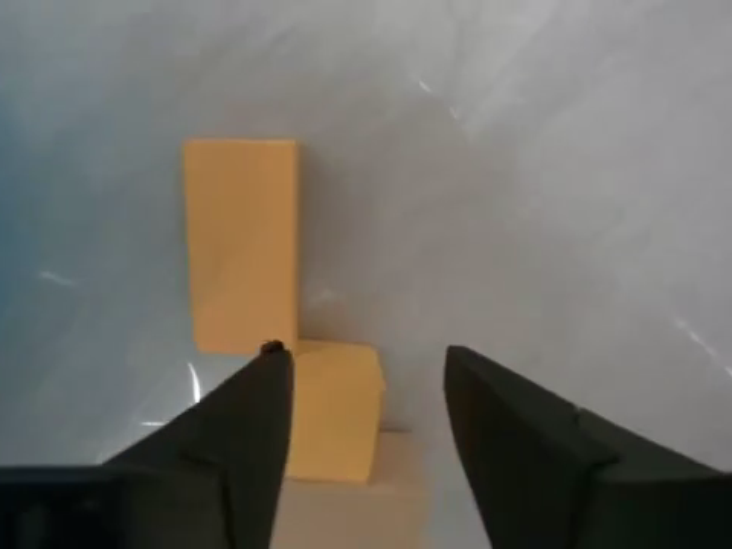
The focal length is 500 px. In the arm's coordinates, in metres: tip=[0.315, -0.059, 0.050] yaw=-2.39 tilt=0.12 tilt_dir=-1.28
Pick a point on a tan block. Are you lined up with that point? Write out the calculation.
Tan block: pixel (340, 386)
Spot straight below the gripper: (346, 288)
Offset right in the image: about -0.005 m
Offset up in the image: about -0.021 m
Image right, in the arm's axes = (cos(yaw), sin(yaw)) = (cos(-2.39), sin(-2.39)) = (-0.731, -0.683)
Image up, in the arm's axes = (-sin(yaw), cos(yaw)) = (0.683, -0.731)
Move = offset right * image right + offset up * image up = -0.005 * (-0.731, -0.683) + (-0.021) * (0.683, -0.731) = (-0.011, 0.019) m
New position = tip + move = (0.315, -0.059) + (-0.011, 0.019) = (0.304, -0.040) m
Length of the move = sqrt((-0.011)^2 + 0.019^2) = 0.022 m
Lined up (within 0.02 m)? 0.022 >= 0.02, so no
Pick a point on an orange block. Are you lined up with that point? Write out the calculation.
Orange block: pixel (238, 173)
Spot straight below the gripper: (346, 288)
Offset right in the image: about -0.032 m
Offset up in the image: about 0.041 m
Image right, in the arm's axes = (cos(yaw), sin(yaw)) = (cos(-2.39), sin(-2.39)) = (-0.731, -0.683)
Image up, in the arm's axes = (-sin(yaw), cos(yaw)) = (0.683, -0.731)
Move = offset right * image right + offset up * image up = -0.032 * (-0.731, -0.683) + 0.041 * (0.683, -0.731) = (0.051, -0.008) m
New position = tip + move = (0.315, -0.059) + (0.051, -0.008) = (0.366, -0.067) m
Length of the move = sqrt(0.051^2 + (-0.008)^2) = 0.052 m
Lined up (within 0.02 m)? 0.052 >= 0.02, so no
